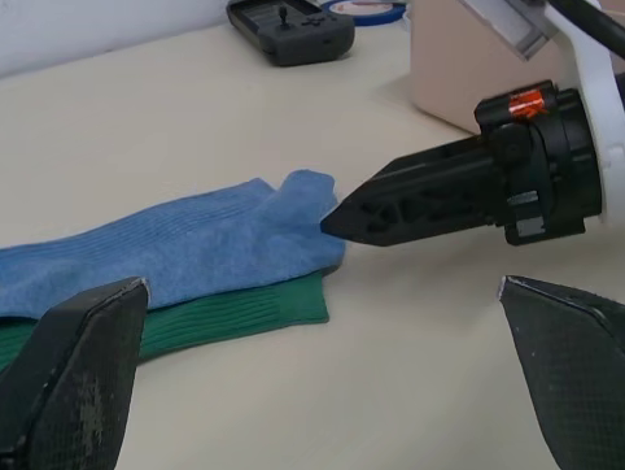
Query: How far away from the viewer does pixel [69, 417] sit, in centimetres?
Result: Its depth is about 6.2 cm.
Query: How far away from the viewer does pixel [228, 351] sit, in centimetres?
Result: Its depth is about 22.0 cm.
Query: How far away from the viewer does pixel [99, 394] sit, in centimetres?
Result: Its depth is about 7.2 cm.
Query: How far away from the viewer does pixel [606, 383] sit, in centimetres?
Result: Its depth is about 7.2 cm.
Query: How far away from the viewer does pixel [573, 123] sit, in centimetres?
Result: Its depth is about 18.3 cm.
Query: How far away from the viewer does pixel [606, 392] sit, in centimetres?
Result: Its depth is about 7.2 cm.
